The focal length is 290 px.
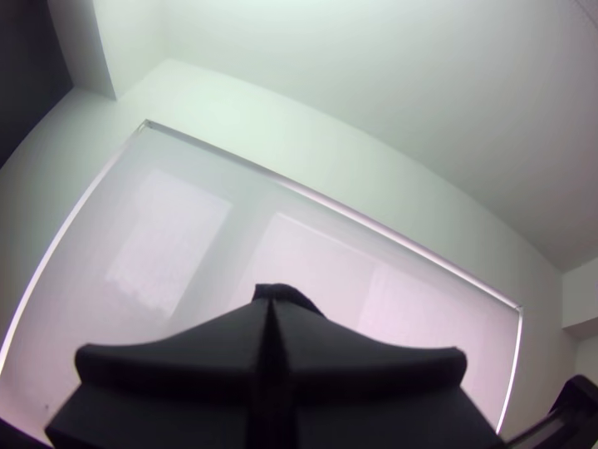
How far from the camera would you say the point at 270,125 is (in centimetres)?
104.1

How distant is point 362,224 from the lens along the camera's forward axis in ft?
3.173

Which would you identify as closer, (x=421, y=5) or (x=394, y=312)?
(x=421, y=5)

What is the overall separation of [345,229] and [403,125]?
0.482 metres

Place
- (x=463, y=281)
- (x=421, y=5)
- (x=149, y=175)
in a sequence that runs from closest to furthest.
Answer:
(x=421, y=5) < (x=149, y=175) < (x=463, y=281)

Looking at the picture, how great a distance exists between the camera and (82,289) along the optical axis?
65.5 cm

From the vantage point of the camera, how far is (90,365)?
0.112 ft

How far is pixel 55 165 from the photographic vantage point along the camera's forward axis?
77.0cm

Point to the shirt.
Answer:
(290,293)

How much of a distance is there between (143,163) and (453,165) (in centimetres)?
121.3

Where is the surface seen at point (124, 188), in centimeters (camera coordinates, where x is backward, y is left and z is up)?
(-81.6, 57.4, 12.3)

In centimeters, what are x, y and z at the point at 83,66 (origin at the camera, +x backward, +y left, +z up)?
(-80.5, 87.3, 67.4)

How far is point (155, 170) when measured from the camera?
870mm

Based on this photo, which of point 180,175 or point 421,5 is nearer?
point 421,5

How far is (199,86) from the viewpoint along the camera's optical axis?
105.6 cm

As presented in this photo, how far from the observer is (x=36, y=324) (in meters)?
0.559

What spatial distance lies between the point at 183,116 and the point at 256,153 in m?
0.327

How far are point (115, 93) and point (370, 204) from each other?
1.104 m
